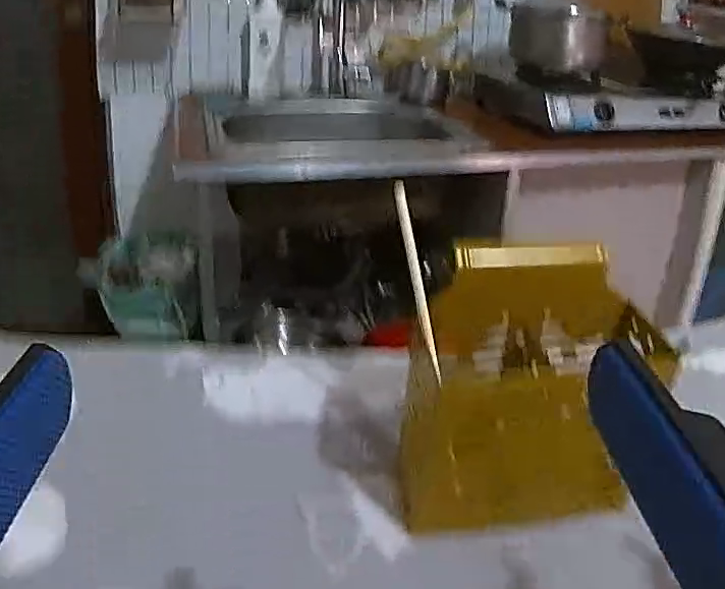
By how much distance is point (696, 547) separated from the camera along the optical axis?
74 millimetres

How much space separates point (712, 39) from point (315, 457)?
4.800 ft

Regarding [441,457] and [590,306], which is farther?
[590,306]

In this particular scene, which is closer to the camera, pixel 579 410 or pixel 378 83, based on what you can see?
pixel 579 410

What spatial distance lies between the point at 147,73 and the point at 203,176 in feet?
1.991

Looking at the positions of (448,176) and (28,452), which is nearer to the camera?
(28,452)

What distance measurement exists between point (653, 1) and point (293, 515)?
185.4 centimetres

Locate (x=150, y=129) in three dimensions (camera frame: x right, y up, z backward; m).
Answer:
(-0.526, 0.398, -1.457)

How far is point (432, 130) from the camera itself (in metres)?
1.249

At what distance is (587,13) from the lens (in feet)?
3.964

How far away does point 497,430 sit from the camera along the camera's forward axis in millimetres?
339

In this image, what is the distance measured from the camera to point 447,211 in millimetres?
1308

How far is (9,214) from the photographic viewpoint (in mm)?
1481

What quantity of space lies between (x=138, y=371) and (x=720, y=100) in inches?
56.92

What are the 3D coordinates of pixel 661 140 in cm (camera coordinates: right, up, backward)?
(66.8, 31.3, -125.6)

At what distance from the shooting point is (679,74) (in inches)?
54.47

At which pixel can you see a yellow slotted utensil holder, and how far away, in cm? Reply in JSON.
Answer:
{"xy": [515, 399], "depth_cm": 33.0}

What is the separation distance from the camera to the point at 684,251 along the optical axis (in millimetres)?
1432
